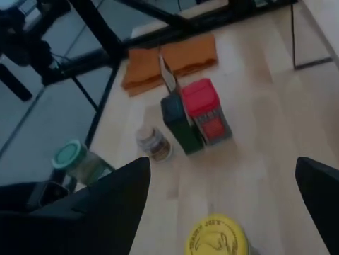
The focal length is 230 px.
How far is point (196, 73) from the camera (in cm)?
49.9
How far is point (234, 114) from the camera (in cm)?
39.0
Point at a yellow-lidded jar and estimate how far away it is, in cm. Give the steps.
Pixel: (217, 234)
Endpoints: (189, 234), (245, 234)
Span in pixels = 245 - 189 = 56 px
Physical span: about 4.4 cm
Depth = focal length * physical span / span in pixels = 230 * 4.4 / 56 = 18.1 cm
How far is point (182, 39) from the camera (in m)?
0.610
